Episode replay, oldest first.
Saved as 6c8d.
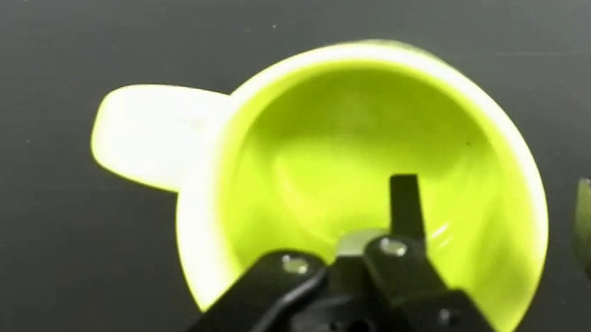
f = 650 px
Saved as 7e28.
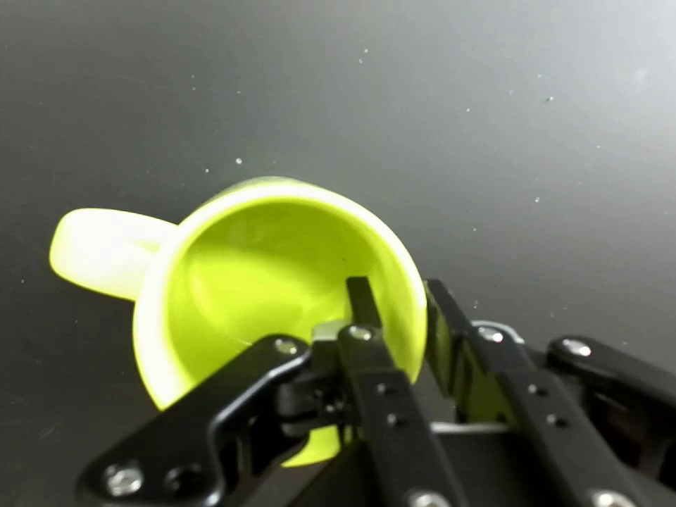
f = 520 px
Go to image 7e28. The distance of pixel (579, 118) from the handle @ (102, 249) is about 219 mm.
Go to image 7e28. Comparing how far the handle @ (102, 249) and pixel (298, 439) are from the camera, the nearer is pixel (298, 439).
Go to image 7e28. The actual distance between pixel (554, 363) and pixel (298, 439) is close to 62 mm.
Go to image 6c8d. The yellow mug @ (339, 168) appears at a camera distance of 200 mm.
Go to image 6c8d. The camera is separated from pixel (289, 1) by 237 mm.
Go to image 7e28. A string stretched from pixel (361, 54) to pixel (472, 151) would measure 68 mm.
